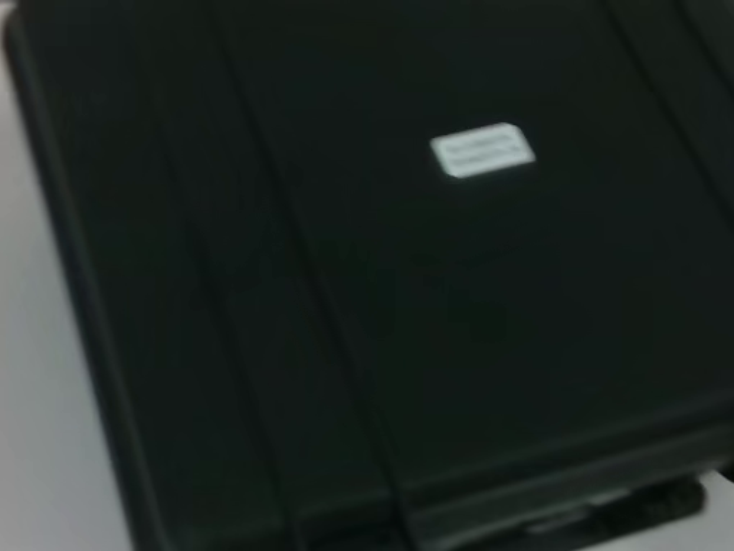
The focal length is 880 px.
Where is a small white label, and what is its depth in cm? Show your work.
Position in the image: (494, 147)
Edge pixels: (439, 160), (526, 140)
Size in pixels = sqrt((526 - 439)**2 + (160 - 140)**2) = 89 px
Real size ~ 2.9 cm
Depth = focal length * real size / size in pixels = 880 * 2.9 / 89 = 28.7 cm
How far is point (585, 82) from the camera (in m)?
0.290
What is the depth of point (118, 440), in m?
0.237
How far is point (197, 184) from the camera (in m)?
0.264
